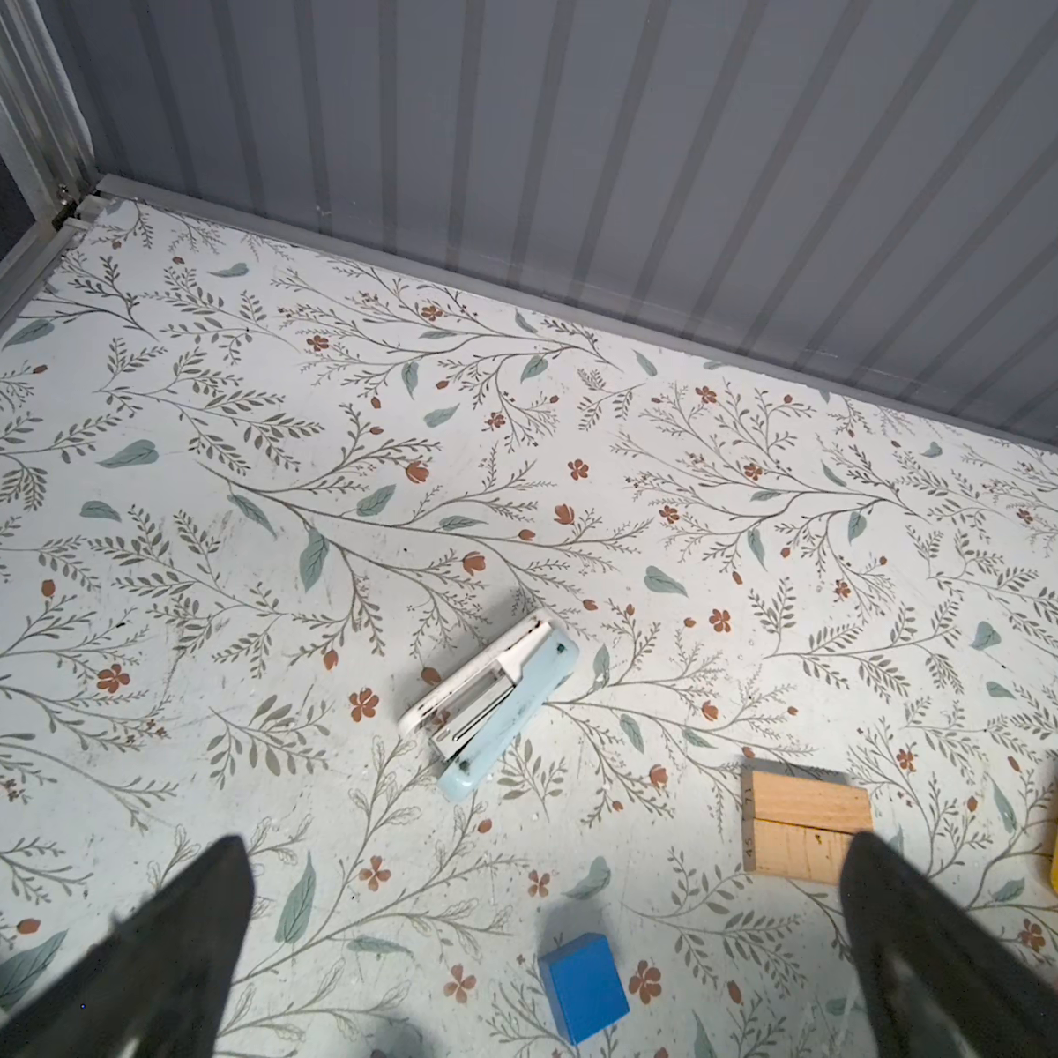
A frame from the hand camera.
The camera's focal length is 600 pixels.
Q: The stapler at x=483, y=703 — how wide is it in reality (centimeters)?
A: roughly 4.4 cm
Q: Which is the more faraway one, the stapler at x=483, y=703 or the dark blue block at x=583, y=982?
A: The stapler, it's more distant.
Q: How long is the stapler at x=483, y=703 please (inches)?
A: Around 3.6 in long.
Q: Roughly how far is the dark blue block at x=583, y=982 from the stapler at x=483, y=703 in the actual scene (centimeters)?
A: Somewhere around 12.7 cm.
